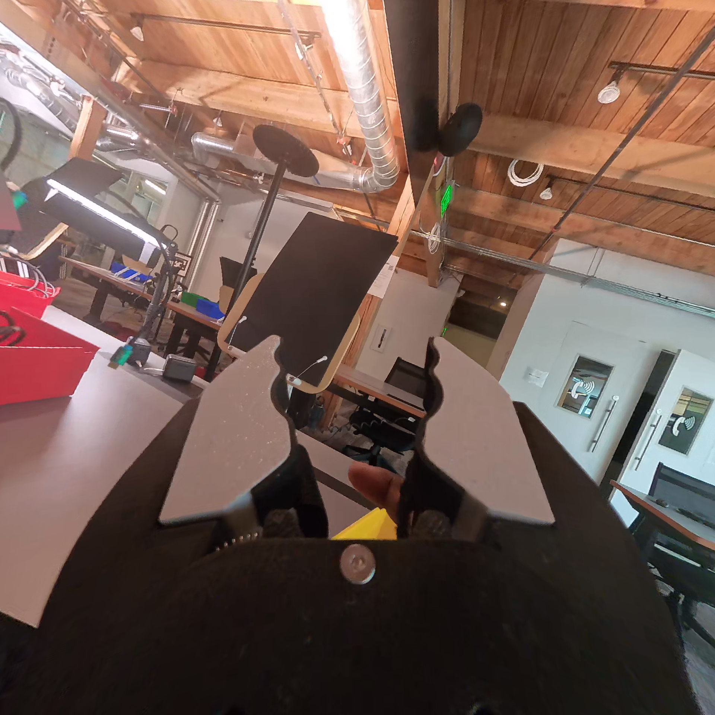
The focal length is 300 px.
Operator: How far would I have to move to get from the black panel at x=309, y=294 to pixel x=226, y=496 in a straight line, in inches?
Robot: Around 28.7 inches
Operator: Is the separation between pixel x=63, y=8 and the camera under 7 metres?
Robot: Yep
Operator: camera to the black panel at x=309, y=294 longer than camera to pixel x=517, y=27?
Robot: Nope
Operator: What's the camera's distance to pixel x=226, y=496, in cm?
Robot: Around 6.4 centimetres
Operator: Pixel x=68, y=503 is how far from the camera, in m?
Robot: Around 0.346 metres
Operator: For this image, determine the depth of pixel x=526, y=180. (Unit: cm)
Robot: Around 284.9 centimetres
